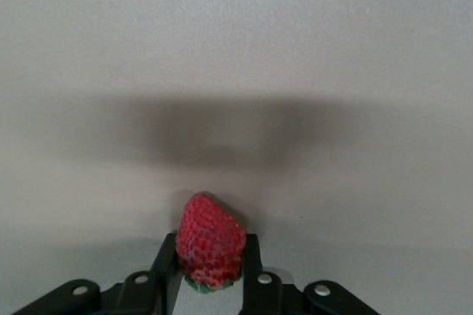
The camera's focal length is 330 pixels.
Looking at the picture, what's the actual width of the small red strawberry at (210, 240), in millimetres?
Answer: Approximately 28 mm.
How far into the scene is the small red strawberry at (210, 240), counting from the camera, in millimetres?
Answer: Approximately 133 mm.
